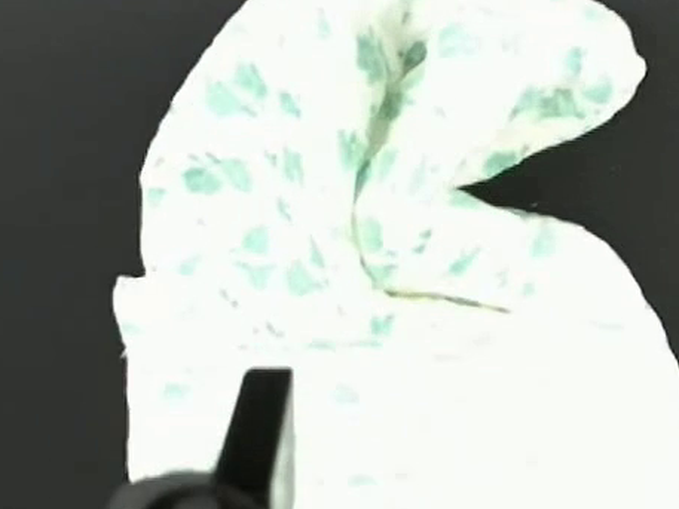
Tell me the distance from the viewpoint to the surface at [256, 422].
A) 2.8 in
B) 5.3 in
B

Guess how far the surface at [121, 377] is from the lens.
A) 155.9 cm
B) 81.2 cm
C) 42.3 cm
C

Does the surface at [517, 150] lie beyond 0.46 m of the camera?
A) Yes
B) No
B

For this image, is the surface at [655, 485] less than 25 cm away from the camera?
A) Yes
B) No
B

